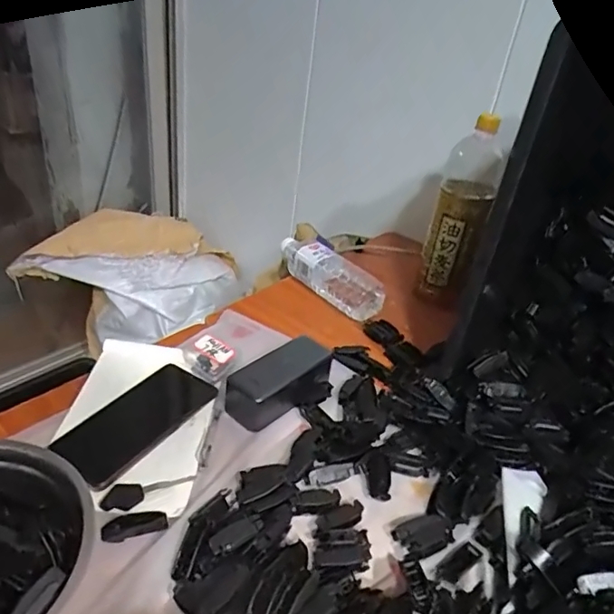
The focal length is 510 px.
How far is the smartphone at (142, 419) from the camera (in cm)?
54.4
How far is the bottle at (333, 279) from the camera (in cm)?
80.6
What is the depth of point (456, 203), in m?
0.73
